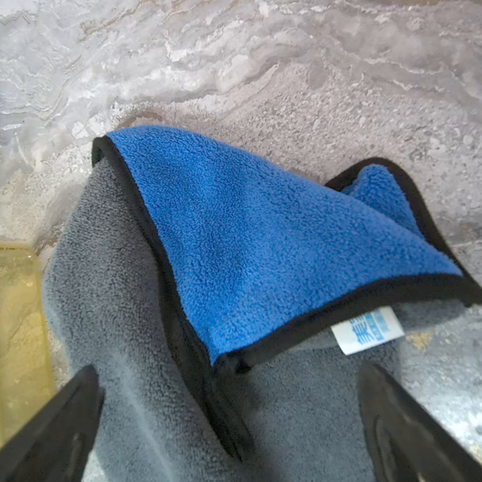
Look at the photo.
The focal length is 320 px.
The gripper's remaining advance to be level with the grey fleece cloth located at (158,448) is 0.02 metres.
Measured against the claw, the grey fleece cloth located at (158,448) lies left.
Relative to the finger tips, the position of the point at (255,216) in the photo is higher.
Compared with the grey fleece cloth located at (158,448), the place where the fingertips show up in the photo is higher.
